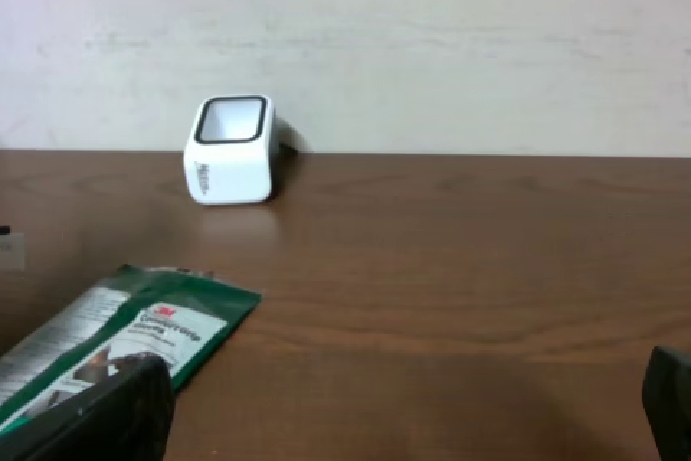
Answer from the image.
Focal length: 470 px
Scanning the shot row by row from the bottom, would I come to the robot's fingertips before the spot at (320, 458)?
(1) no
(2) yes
(1) no
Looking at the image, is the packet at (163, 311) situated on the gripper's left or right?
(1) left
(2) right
(1) left
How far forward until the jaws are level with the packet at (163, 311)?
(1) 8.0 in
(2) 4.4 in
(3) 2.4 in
(1) 8.0 in
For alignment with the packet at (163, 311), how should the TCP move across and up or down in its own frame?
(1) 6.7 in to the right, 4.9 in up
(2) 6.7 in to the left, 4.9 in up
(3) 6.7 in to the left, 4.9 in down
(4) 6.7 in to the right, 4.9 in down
(3) 6.7 in to the left, 4.9 in down
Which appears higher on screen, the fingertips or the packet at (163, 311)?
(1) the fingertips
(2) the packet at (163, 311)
(2) the packet at (163, 311)
